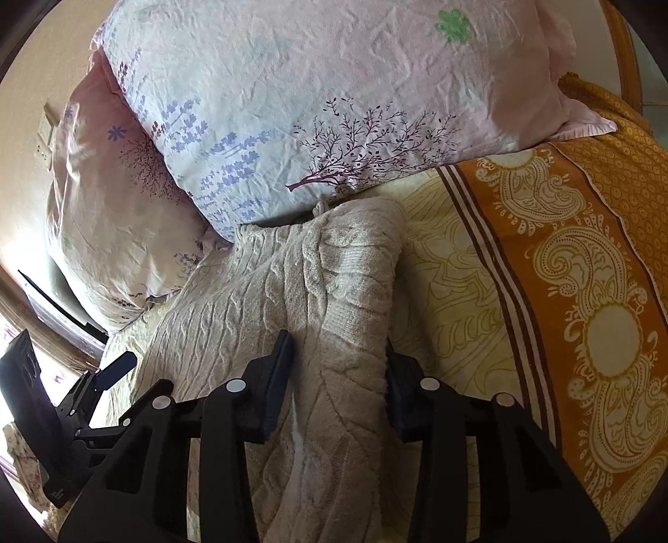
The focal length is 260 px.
Find the distance between point [440, 431] and point [400, 408]. (in cm) Leave out the unit.
1.7
farther from camera: point [440, 431] or point [358, 87]?
point [358, 87]
farther from camera: point [400, 408] or point [399, 115]?
point [399, 115]
Given 17cm, is point [269, 323] nearer the camera than that?
yes
Under 6.8cm from the camera, point [493, 229]?
no
How far into the scene is point [416, 335], counting from the camera? (in cm) Leave out the unit.
12.9
